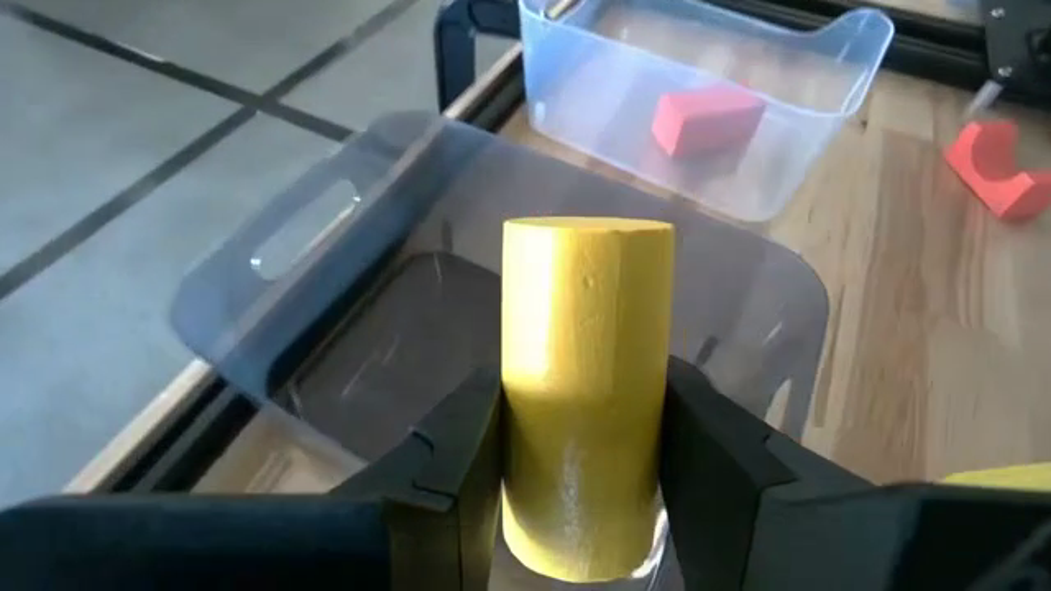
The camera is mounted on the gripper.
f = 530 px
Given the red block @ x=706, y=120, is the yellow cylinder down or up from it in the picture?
Down.

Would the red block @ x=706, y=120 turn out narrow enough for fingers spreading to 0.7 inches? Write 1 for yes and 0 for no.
0

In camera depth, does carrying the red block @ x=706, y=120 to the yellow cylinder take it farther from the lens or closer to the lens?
Closer.

